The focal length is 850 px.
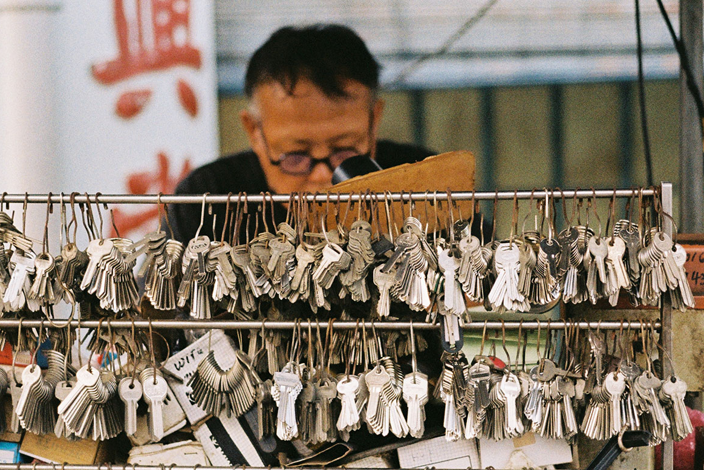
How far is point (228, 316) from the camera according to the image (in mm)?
2013

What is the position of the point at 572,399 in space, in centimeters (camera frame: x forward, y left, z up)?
(187, -48, -36)

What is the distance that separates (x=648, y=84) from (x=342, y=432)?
10.9 feet

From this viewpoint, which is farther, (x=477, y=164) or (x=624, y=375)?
(x=477, y=164)

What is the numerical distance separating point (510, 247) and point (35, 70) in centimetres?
338

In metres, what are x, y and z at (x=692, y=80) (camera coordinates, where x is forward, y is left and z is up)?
(2.64, -1.04, 0.47)

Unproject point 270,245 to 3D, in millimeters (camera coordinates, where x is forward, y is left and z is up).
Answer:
(1888, 184, -24)

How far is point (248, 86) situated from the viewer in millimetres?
4296

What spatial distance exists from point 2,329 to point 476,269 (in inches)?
43.5

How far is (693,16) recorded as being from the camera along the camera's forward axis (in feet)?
8.68

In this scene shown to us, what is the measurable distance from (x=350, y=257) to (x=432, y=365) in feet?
1.31

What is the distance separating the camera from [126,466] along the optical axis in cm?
194

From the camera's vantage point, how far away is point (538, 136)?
464 centimetres

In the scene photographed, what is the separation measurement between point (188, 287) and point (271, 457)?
0.46 m

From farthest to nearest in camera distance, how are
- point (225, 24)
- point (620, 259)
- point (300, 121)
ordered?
point (225, 24), point (300, 121), point (620, 259)

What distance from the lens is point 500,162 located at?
466 centimetres

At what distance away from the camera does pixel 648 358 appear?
191cm

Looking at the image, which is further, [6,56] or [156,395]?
[6,56]

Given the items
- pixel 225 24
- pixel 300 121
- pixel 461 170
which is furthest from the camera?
pixel 225 24

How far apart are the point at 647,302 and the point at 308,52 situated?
8.46ft

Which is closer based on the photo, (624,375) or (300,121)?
(624,375)

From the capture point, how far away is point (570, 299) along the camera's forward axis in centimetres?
182

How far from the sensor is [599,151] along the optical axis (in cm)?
462
